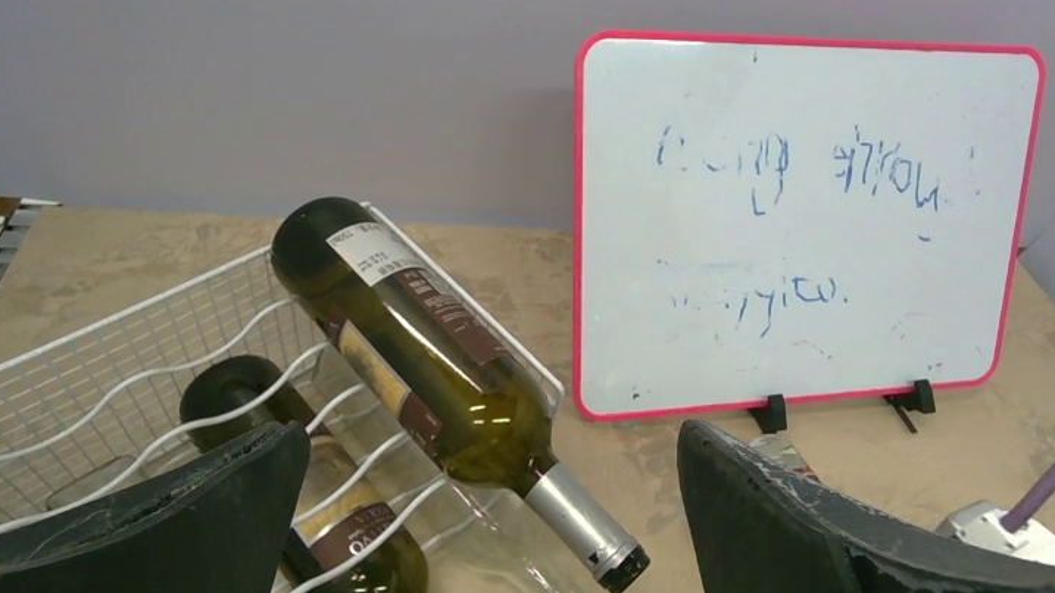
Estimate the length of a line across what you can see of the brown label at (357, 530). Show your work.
Real size ≈ 5.1 cm
Edge pixels: (317, 558), (390, 509)
Apparent size = √((390 − 317)² + (558 − 509)²) = 88 px
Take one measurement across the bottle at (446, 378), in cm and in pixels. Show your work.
Real size ≈ 28.9 cm
Edge pixels: (298, 209), (628, 585)
Apparent size = √((628 − 298)² + (585 − 209)²) = 500 px
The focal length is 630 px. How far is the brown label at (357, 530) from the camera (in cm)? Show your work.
Depth = focal length × real size / apparent size = 630 × 5.1 / 88 = 36.5 cm
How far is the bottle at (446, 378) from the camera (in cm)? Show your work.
Depth = focal length × real size / apparent size = 630 × 28.9 / 500 = 36.4 cm
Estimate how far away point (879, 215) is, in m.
0.53
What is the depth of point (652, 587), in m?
0.46
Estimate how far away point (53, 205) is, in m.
0.60
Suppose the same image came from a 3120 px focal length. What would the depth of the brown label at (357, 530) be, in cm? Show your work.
Depth = focal length × real size / apparent size = 3120 × 5.1 / 88 = 180.8 cm
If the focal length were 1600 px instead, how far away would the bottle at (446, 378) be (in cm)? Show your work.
Depth = focal length × real size / apparent size = 1600 × 28.9 / 500 = 92.5 cm
